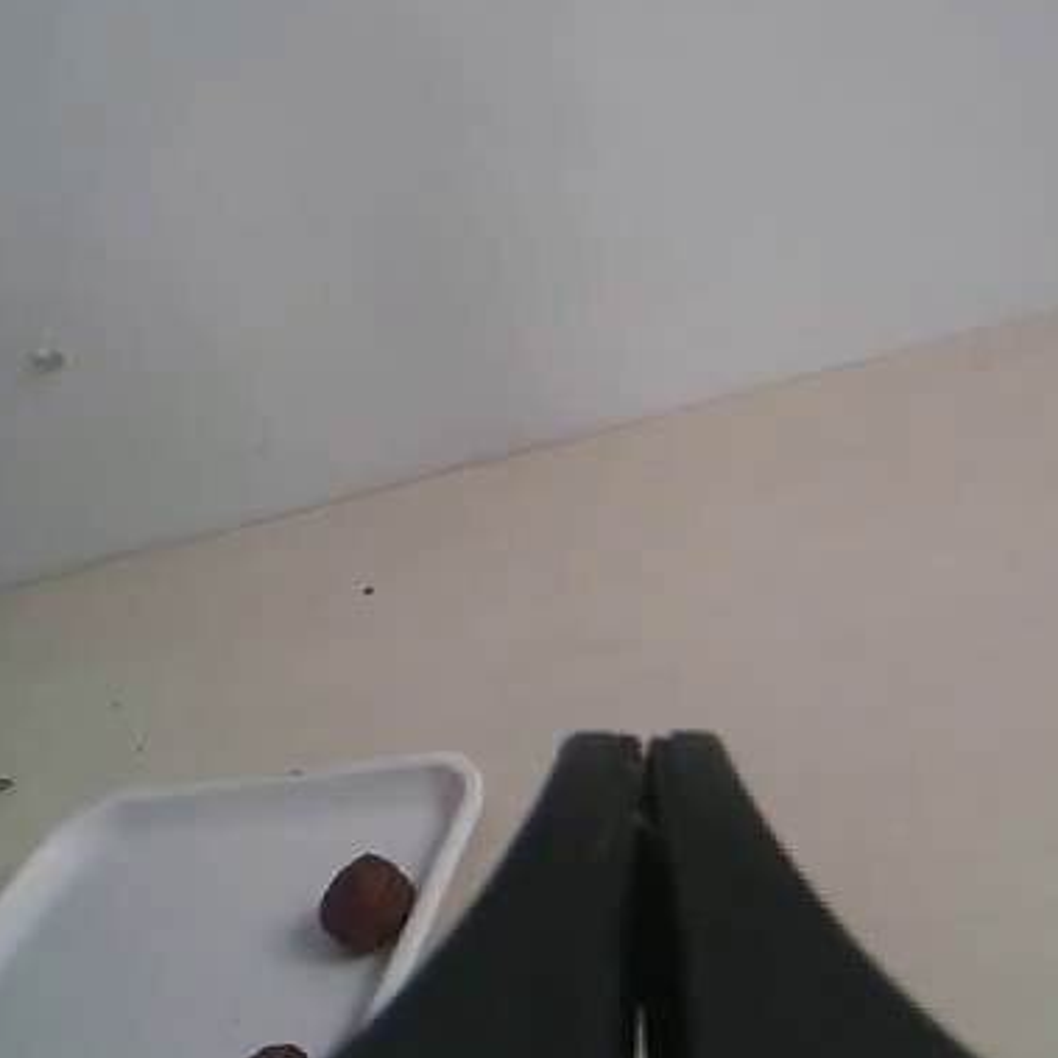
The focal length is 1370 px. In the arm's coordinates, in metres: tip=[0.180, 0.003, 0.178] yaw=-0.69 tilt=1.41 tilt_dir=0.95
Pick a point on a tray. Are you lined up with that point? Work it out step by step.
Tray: at (85, 953)
Going straight down, the gripper lands: below the image
Gap right in the image ≈ -0.276 m
Gap up in the image ≈ 0.234 m
Image right, in the arm's axes = (cos(yaw), sin(yaw)) = (cos(-0.69), sin(-0.69)) = (0.771, -0.637)
Image up, in the arm's axes = (-sin(yaw), cos(yaw)) = (0.637, 0.771)
Move = gap right × image right + gap up × image up = -0.276 × (0.771, -0.637) + 0.234 × (0.637, 0.771) = (-0.064, 0.356) m
New position = tip + move = (0.180, 0.003) + (-0.064, 0.356) = (0.116, 0.359) m
Length of the move = √((-0.064)² + 0.356²) = 0.362 m
Lined up (within 0.02 m)? 0.362 ≥ 0.02, so no
